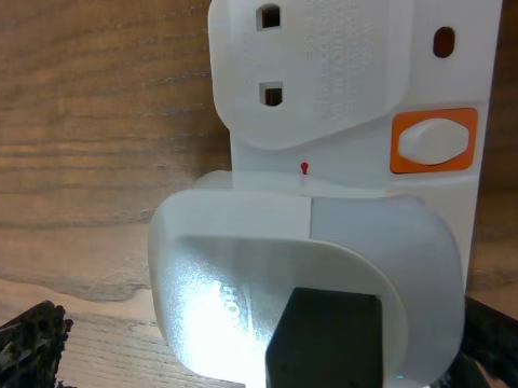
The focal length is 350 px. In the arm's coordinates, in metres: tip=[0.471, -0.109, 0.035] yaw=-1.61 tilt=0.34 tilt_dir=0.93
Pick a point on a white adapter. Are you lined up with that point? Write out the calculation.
White adapter: at (352, 77)
Going straight down, the gripper lands at: (222, 320)
Offset right in the picture ~ 0.028 m
Offset up in the picture ~ 0.063 m
Picture right, in the arm's axes = (cos(yaw), sin(yaw)) = (cos(-1.61), sin(-1.61)) = (-0.039, -0.999)
Picture up, in the arm's axes = (-sin(yaw), cos(yaw)) = (0.999, -0.039)
Move = offset right * picture right + offset up * picture up = 0.028 * (-0.039, -0.999) + 0.063 * (0.999, -0.039) = (0.062, -0.030) m
Goal = tip + move = (0.471, -0.109) + (0.062, -0.030) = (0.533, -0.139) m
Distance to move = sqrt(0.062**2 + (-0.030)**2) = 0.069 m
Lined up (within 0.02 m)? 0.069 >= 0.02, so no
